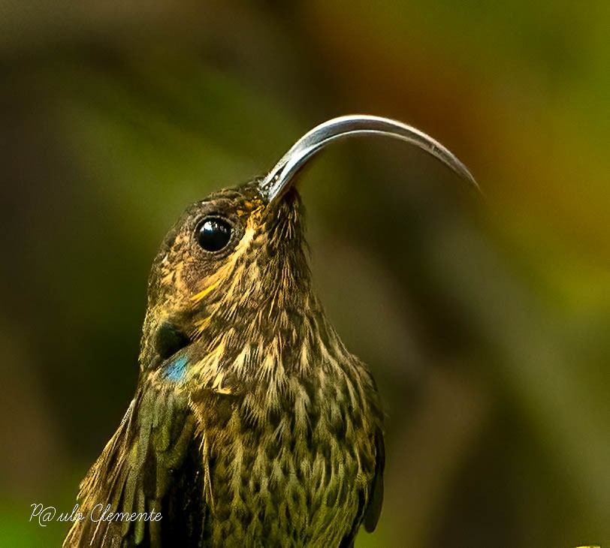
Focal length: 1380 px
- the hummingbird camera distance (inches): 6.8
